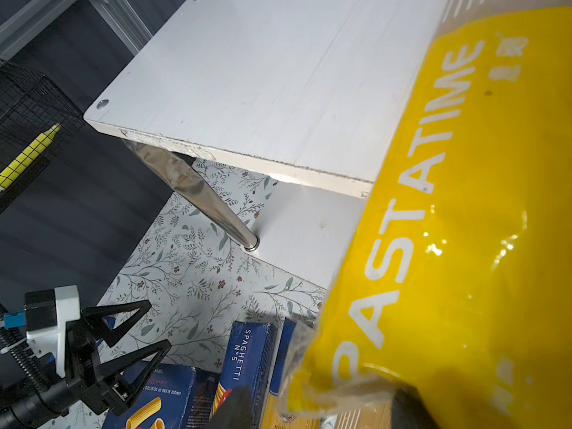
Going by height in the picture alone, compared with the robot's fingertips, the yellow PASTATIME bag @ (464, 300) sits higher.
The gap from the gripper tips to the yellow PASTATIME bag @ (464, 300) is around 53 millimetres.
